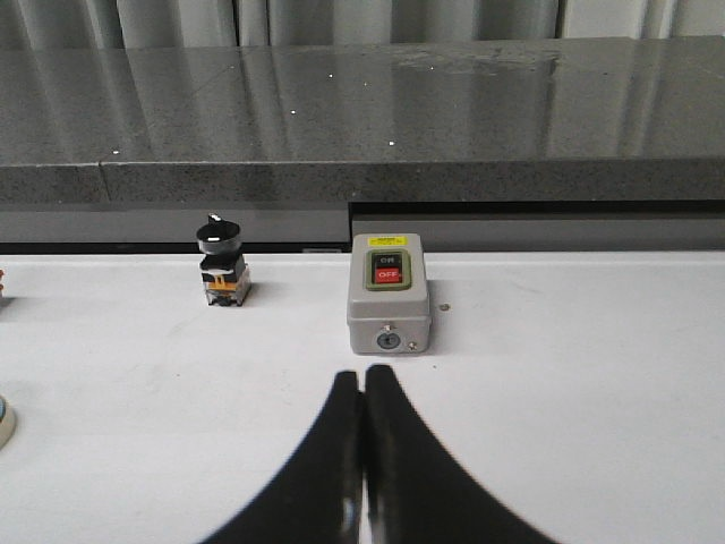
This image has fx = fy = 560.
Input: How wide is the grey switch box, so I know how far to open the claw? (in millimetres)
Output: ~55 mm.
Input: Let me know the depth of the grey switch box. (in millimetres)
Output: ~383 mm.
